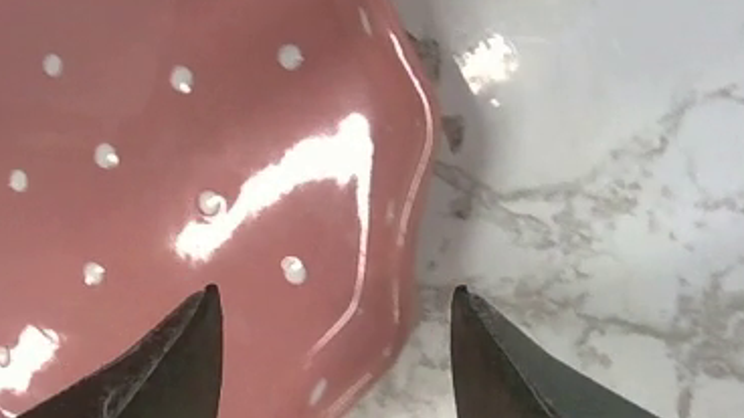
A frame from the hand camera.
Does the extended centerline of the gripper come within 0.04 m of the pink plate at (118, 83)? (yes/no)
No
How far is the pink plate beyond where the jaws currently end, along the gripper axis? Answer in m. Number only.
0.083
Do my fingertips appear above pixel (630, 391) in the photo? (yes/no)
Yes
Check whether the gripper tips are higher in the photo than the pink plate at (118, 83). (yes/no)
No
